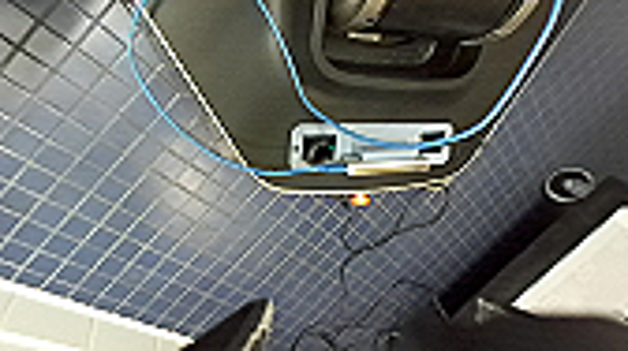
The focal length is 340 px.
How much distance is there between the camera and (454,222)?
40.58 inches

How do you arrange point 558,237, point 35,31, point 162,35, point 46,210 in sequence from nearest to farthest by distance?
point 162,35 < point 35,31 < point 46,210 < point 558,237

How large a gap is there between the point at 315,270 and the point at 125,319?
1.510 ft

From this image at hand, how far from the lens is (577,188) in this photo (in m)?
1.037

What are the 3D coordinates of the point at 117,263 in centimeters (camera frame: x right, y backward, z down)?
(-38.9, -67.6, 15.8)

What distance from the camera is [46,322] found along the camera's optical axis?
62.0 cm

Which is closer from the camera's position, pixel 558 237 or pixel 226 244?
pixel 226 244

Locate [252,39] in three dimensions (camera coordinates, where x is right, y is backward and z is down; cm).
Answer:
(-5.1, -29.7, -13.0)

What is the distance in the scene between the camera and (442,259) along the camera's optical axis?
109.3 cm

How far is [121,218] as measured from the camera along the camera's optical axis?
0.641 meters

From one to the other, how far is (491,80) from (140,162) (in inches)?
22.64

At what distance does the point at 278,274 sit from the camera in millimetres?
855

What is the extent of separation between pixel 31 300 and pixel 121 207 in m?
0.240

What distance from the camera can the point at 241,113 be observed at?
0.316m

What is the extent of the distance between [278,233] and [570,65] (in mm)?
918

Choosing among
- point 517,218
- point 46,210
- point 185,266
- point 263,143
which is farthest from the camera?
point 517,218

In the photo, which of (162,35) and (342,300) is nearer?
(162,35)

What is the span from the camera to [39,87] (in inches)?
19.94

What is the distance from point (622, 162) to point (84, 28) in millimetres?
1691

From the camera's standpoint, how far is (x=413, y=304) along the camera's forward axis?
3.667ft

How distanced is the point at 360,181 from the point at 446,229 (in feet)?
2.468

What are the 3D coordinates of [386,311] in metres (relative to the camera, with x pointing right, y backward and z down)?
(0.250, -1.083, 0.410)
